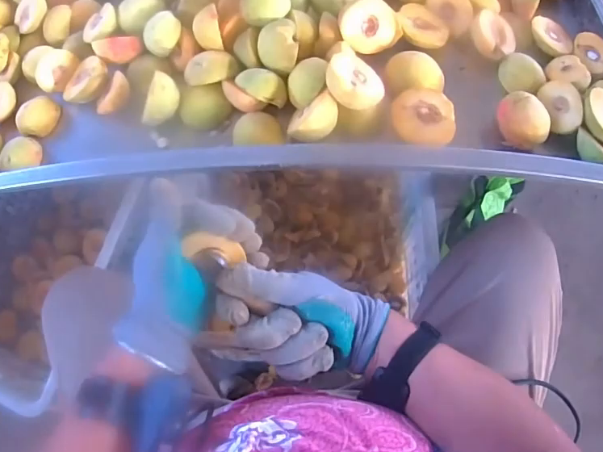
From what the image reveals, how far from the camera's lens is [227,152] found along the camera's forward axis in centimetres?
47.7

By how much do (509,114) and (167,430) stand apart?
455 mm

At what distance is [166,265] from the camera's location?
0.379m

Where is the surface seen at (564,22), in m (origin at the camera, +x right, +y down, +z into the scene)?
(0.416, -0.325, 0.638)

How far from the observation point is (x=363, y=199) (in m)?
0.787

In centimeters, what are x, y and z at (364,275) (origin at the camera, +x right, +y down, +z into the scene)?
(9.4, 7.0, 73.5)

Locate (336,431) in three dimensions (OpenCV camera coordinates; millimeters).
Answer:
(29, 143, 335)

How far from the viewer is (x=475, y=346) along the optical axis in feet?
1.467

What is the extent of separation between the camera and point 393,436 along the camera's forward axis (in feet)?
1.119

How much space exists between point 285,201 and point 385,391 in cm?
45.5

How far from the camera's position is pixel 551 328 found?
0.474m

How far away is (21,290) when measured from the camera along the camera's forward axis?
2.894 ft

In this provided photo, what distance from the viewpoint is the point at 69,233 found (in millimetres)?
873

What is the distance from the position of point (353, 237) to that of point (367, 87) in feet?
1.018

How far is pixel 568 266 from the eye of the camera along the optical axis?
839mm
